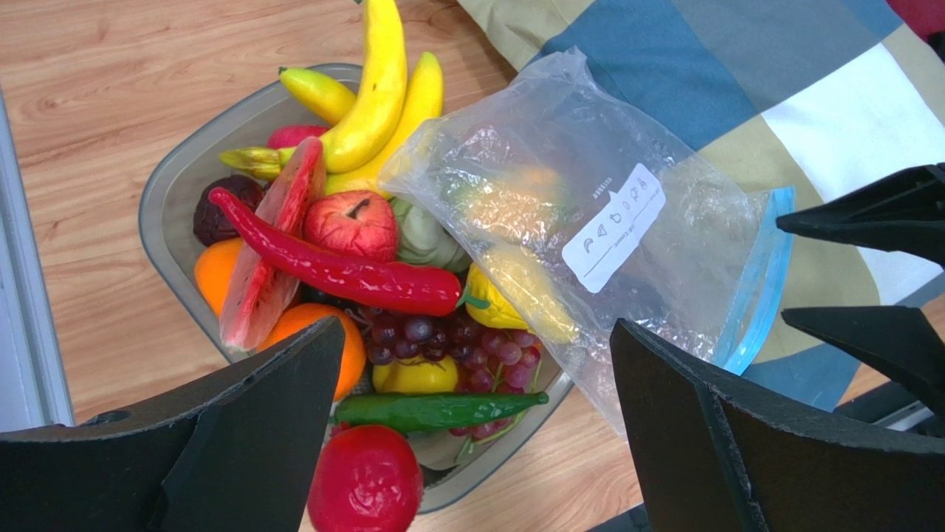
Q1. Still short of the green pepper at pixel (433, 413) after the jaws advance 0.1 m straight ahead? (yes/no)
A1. No

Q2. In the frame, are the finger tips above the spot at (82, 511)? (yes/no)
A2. Yes

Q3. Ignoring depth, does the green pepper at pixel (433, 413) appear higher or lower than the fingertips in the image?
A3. Lower

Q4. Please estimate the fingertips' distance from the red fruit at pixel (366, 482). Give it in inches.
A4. 7.4 in

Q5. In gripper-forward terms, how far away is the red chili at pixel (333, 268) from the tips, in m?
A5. 0.110 m

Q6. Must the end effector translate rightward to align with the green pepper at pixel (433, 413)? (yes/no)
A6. No

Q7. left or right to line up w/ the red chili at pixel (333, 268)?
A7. Left

